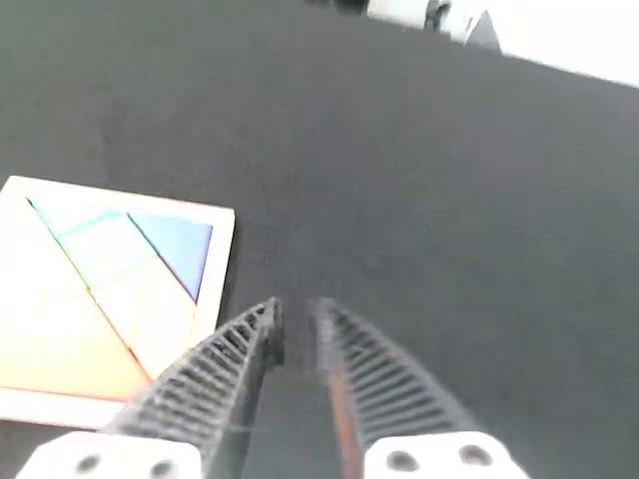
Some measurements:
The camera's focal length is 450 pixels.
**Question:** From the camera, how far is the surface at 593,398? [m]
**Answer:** 0.239 metres

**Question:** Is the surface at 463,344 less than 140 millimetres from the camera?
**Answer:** no

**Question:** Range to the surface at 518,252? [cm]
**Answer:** 27.9 centimetres

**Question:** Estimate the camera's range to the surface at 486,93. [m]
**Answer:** 0.356 metres

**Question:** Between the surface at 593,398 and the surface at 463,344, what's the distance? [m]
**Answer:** 0.073 metres

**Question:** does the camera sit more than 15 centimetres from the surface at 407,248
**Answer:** yes

